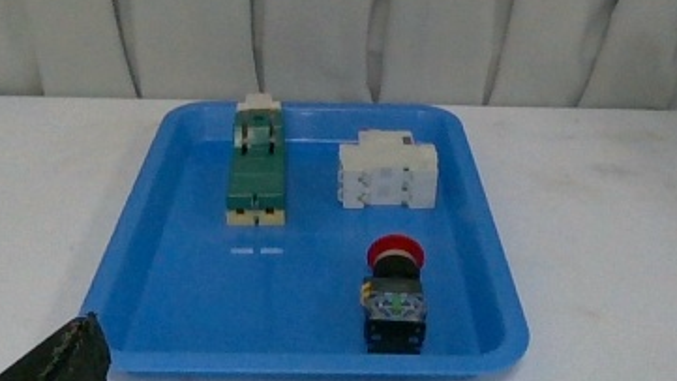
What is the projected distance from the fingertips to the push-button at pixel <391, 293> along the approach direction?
About 10.9 inches, forward only.

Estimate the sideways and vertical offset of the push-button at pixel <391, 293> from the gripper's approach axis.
It's 1.1 inches to the right and 8.8 inches down.

